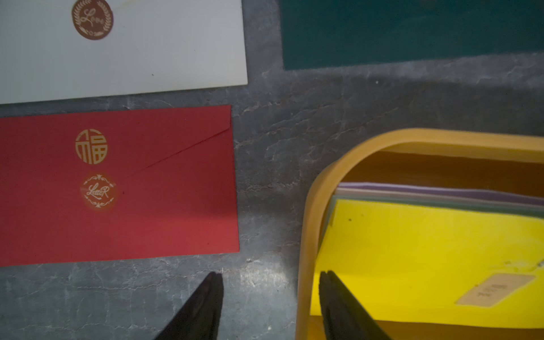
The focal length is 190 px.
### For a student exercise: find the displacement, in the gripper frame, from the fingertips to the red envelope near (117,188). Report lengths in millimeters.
left by 120; up by 9; forward by 66

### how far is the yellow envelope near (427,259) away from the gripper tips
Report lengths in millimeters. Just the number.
89

